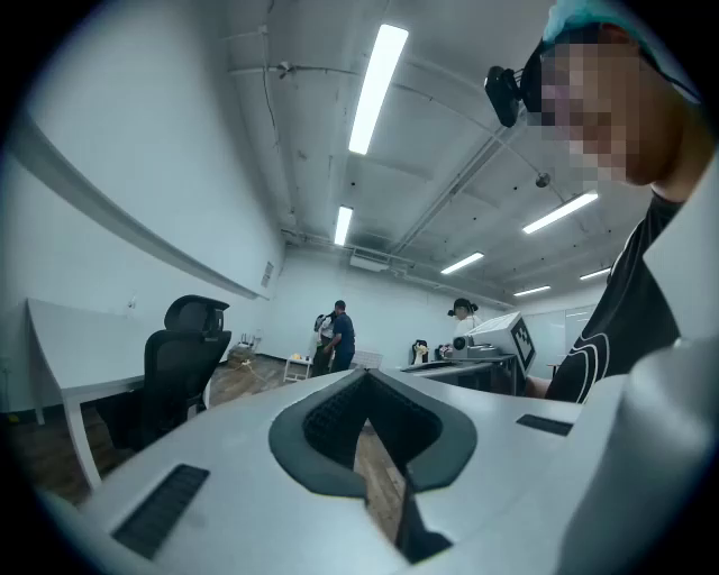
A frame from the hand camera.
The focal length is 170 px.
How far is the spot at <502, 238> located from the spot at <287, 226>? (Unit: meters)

4.79

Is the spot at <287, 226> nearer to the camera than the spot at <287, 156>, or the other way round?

spot at <287, 156>

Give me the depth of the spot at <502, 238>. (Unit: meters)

3.06

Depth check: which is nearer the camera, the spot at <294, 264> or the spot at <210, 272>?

spot at <210, 272>

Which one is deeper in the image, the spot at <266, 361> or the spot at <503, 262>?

spot at <503, 262>

